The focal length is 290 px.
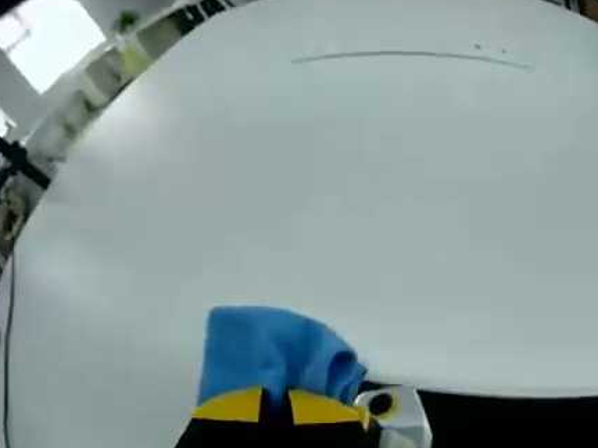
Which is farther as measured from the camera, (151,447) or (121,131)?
(121,131)

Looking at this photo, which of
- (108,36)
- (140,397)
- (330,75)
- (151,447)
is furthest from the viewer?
(108,36)

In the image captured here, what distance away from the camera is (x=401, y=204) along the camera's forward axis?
0.562 ft

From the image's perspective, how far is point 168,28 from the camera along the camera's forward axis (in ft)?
9.845

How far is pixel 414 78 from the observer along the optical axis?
248 millimetres

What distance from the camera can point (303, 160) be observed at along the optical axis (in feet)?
0.713

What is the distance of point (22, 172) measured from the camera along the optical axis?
1.677 feet

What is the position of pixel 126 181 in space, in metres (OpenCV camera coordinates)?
(-0.192, -0.054, 0.289)

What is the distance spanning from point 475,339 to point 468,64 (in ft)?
0.925

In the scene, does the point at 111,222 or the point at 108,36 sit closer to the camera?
the point at 111,222

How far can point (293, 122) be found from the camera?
24.9 cm

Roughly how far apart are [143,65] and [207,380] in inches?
155.71

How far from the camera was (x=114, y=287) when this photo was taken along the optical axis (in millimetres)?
200

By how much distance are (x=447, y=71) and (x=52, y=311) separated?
47.5 cm

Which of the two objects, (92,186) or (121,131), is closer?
(92,186)

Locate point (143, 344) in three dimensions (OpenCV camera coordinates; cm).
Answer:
(-10.2, 7.9, 16.3)

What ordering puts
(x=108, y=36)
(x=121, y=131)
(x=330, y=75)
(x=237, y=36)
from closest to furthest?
(x=330, y=75)
(x=121, y=131)
(x=237, y=36)
(x=108, y=36)

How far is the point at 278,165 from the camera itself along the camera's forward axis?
22.1cm

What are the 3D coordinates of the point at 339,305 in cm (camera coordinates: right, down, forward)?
(2.1, 4.2, 14.6)

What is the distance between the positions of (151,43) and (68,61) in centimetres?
177.7

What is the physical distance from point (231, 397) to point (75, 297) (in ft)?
0.728

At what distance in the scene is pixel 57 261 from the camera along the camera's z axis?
25.5cm

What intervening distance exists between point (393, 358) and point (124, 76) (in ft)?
15.988
